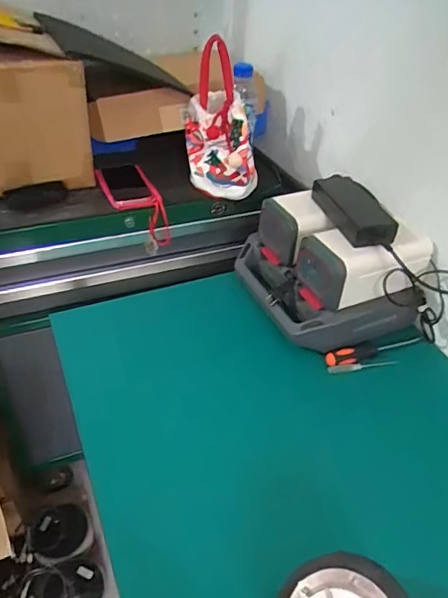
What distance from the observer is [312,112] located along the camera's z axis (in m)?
1.03

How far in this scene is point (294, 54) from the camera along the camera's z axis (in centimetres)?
103.8

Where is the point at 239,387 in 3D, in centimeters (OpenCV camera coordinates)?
(3.5, 20.3, 109.8)

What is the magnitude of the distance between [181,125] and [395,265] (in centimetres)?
53.9

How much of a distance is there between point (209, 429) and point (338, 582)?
694 millimetres

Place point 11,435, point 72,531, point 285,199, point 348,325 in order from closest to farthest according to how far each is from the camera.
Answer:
point 348,325 → point 285,199 → point 11,435 → point 72,531

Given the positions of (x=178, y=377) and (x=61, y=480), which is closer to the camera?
(x=178, y=377)

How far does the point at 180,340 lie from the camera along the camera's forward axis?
1025 millimetres

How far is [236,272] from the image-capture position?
0.94m

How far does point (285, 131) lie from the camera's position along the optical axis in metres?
1.14

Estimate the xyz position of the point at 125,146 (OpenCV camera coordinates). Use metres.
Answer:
(-0.220, -0.341, 1.062)

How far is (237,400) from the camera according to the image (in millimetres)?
1098

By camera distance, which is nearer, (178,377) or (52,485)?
(178,377)

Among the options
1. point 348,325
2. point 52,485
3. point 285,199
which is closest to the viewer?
point 348,325

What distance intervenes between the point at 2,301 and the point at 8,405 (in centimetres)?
26.3

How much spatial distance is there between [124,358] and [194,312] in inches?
7.15

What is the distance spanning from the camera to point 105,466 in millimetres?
1108

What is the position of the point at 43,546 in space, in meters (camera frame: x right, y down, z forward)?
(-0.432, 0.593, 1.137)

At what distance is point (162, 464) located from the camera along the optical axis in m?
1.12

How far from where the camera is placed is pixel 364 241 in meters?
0.73

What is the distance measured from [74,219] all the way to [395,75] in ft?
2.09

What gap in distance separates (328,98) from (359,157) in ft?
0.46

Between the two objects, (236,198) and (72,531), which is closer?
(236,198)
